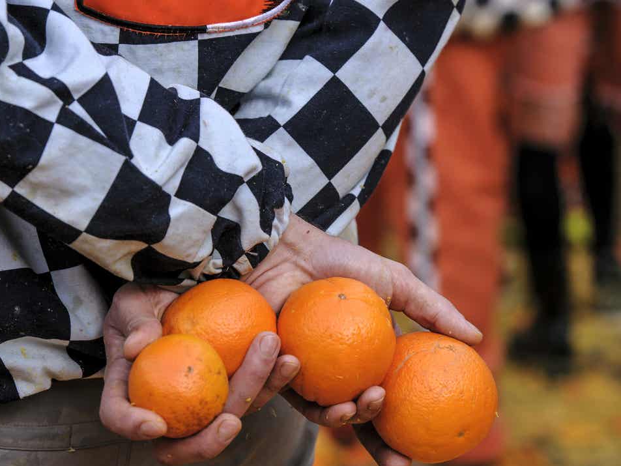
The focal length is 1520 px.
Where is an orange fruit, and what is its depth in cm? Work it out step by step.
Position in the image: (436, 398)
Edge pixels: (429, 462), (442, 335)
Size in pixels = sqrt((442 - 429)**2 + (462 - 335)**2) = 128 px
Physical size ~ 7.8 cm
Depth = focal length * physical size / size in pixels = 1520 * 7.8 / 128 = 92.6 cm
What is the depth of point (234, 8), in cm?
91.8
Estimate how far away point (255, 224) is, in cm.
89.1
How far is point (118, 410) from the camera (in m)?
0.86
